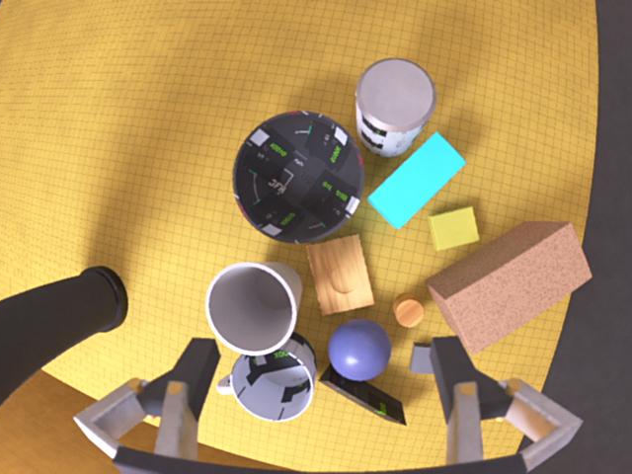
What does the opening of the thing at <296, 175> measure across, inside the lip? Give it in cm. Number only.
12.0
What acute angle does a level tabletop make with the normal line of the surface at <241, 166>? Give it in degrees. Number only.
15
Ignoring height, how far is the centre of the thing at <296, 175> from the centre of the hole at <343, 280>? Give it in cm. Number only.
11.4
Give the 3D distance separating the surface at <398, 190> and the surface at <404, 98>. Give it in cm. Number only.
9.2
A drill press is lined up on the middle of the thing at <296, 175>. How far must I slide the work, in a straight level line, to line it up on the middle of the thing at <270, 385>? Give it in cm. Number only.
20.6
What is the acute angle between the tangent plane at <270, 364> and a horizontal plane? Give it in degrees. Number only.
0
